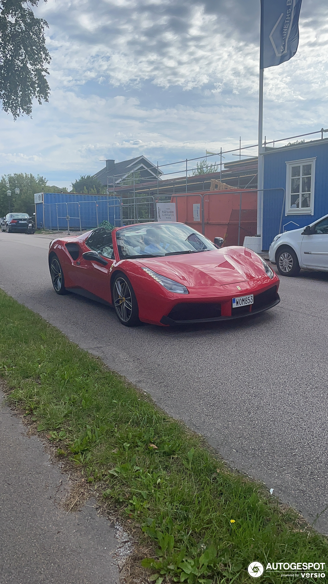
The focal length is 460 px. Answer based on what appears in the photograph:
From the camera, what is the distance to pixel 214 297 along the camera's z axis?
512 cm

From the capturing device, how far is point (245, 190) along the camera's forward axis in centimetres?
1581

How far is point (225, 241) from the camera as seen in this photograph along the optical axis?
17.3m

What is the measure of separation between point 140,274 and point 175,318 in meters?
0.71

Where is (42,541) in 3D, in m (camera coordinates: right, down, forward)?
(-0.52, 1.07, 1.99)

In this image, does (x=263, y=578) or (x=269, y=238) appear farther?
(x=269, y=238)

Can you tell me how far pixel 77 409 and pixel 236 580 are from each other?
1.75m

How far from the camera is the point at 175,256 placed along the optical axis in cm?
608

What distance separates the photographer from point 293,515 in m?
2.08

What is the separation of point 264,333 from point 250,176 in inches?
1020

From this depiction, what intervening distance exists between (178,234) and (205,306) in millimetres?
1888

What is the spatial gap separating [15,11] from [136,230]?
1123 centimetres

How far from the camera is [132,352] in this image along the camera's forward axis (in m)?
4.79

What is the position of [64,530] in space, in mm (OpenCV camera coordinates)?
(-440, 1053, 2043)

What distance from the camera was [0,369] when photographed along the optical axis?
13.7ft

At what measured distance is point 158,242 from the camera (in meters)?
6.41

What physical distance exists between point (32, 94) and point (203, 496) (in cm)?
1636

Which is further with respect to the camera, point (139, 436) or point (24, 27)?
point (24, 27)

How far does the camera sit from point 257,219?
15789 mm

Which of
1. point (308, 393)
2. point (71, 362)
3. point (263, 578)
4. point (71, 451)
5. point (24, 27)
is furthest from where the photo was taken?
point (24, 27)

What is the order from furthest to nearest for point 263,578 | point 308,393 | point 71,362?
1. point 71,362
2. point 308,393
3. point 263,578

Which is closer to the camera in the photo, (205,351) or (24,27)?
(205,351)

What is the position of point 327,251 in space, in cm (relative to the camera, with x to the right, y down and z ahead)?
(335, -84, 948)
